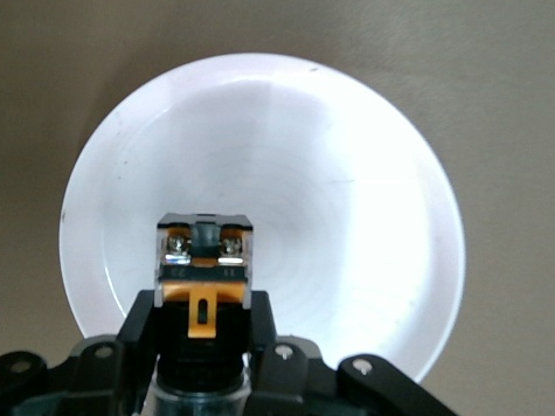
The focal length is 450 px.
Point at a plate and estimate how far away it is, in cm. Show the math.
Pixel: (278, 140)
Edges: (69, 180), (462, 233)
Size in the image = sqrt((462 - 69)**2 + (233 - 180)**2) = 397 px
Actual size ~ 17.9 cm
Distance = focal length * actual size / size in the image = 450 * 17.9 / 397 = 20.3 cm
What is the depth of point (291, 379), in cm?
10.7
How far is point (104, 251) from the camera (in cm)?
23.1
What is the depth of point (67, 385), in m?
0.110
